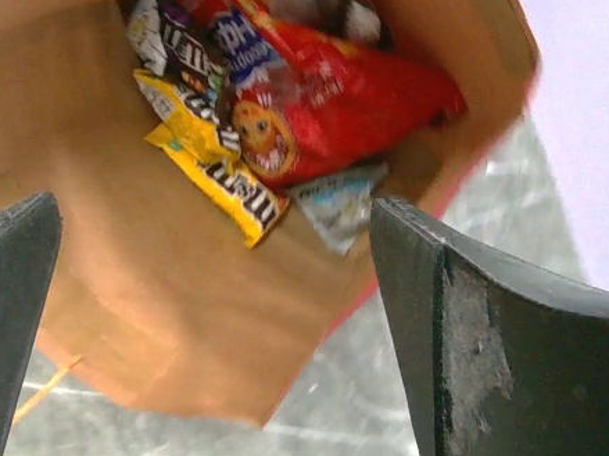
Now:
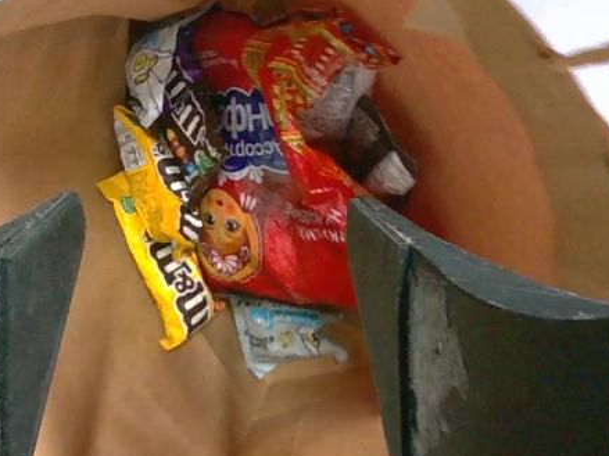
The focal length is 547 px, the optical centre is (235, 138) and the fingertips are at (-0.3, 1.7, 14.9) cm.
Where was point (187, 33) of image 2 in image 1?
out of view
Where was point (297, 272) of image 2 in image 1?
[326, 138]
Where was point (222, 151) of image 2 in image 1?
[225, 65]
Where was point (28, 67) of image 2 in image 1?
[46, 55]
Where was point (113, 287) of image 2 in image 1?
[186, 210]
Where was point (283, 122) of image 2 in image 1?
[253, 13]
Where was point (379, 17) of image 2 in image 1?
out of view
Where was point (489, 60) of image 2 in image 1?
out of view
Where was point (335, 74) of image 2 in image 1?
out of view
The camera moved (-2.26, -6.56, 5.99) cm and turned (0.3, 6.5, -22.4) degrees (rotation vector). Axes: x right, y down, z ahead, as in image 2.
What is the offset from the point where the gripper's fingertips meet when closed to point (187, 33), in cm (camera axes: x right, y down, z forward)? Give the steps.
Match in image 1: out of view, so can't triangulate
Estimated depth ≈ 35.8 cm
Right of the camera = (x - centre x) * depth / focal length = (187 - 235) * 35.8 / 547 = -3.1 cm
Down from the camera = (y - centre y) * depth / focal length = (33 - 138) * 35.8 / 547 = -6.9 cm
From the fingertips = (right, down, depth) - fingertips = (-3.1, -6.9, 35.8) - (-0.3, 1.7, 14.9) = (-2.8, -8.6, 20.9) cm
Between the fingers? no
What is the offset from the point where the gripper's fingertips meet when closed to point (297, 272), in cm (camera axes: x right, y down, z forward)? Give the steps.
Match in image 1: (326, 138)
Lens distortion: small
Without the rotation = (326, 138) rotated by (-0.3, -6.5, 22.4) degrees = (257, 163)
Disparity in y = 163 - 272 = -109 px
Pixels from centre = 163 - 138 = 25 px
Depth = (focal length * move down - pixels from centre * move ahead) / disparity = (547 * (-6.56) - 25 * 5.99) / (-109) = (-3588.32 - 149.75) / (-109) = -3738.07 / (-109) = 34.3 cm
Right of the camera = (x - centre x) * depth / focal length = (297 - 235) * 34.3 / 547 = 3.9 cm
Down from the camera = (y - centre y) * depth / focal length = (272 - 138) * 34.3 / 547 = 8.4 cm
From the fingertips = (right, down, depth) - fingertips = (3.9, 8.4, 34.3) - (-0.3, 1.7, 14.9) = (4.2, 6.7, 19.4) cm
Between the fingers? no
